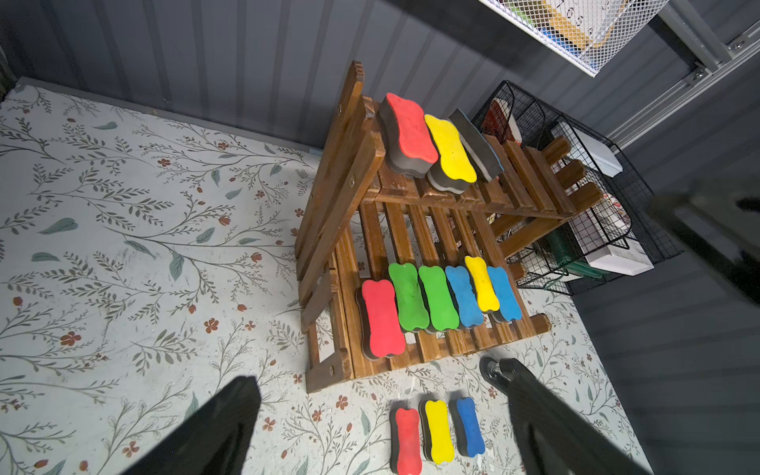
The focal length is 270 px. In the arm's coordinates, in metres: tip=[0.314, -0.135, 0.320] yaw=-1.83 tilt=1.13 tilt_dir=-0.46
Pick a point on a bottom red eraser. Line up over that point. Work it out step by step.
Bottom red eraser: at (405, 418)
Where the gripper would land: (280, 425)
Offset right in the picture ≈ 0.161 m
Offset up in the picture ≈ 0.010 m
Picture right, in the arm's axes = (cos(yaw), sin(yaw)) = (cos(-1.83), sin(-1.83)) = (-0.256, -0.967)
Picture up, in the arm's axes = (-sin(yaw), cos(yaw)) = (0.967, -0.256)
Move = offset right × picture right + offset up × picture up = 0.161 × (-0.256, -0.967) + 0.010 × (0.967, -0.256) = (-0.032, -0.158) m
New position = tip + move = (0.314, -0.135) + (-0.032, -0.158) = (0.282, -0.293) m
Distance to move = √((-0.032)² + (-0.158)²) = 0.161 m
Lined up to begin with (within 0.02 m)? 0.161 ≥ 0.02, so no
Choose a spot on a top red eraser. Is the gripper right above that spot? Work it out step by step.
Top red eraser: at (415, 142)
Where the gripper would land: (280, 425)
Offset right in the picture ≈ 0.032 m
Offset up in the picture ≈ 0.160 m
Picture right, in the arm's axes = (cos(yaw), sin(yaw)) = (cos(-1.83), sin(-1.83)) = (-0.256, -0.967)
Picture up, in the arm's axes = (-sin(yaw), cos(yaw)) = (0.967, -0.256)
Move = offset right × picture right + offset up × picture up = 0.032 × (-0.256, -0.967) + 0.160 × (0.967, -0.256) = (0.147, -0.072) m
New position = tip + move = (0.314, -0.135) + (0.147, -0.072) = (0.461, -0.207) m
Distance to move = √(0.147² + (-0.072)²) = 0.164 m
Lined up (within 0.02 m)? 0.164 ≥ 0.02, so no
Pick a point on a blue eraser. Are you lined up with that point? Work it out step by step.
Blue eraser: at (471, 315)
Where the gripper would land: (280, 425)
Offset right in the picture ≈ 0.171 m
Offset up in the picture ≈ 0.095 m
Picture right, in the arm's axes = (cos(yaw), sin(yaw)) = (cos(-1.83), sin(-1.83)) = (-0.256, -0.967)
Picture up, in the arm's axes = (-sin(yaw), cos(yaw)) = (0.967, -0.256)
Move = offset right × picture right + offset up × picture up = 0.171 × (-0.256, -0.967) + 0.095 × (0.967, -0.256) = (0.048, -0.190) m
New position = tip + move = (0.314, -0.135) + (0.048, -0.190) = (0.362, -0.325) m
Distance to move = √(0.048² + (-0.190)²) = 0.196 m
Lined up (within 0.02 m)? 0.196 ≥ 0.02, so no
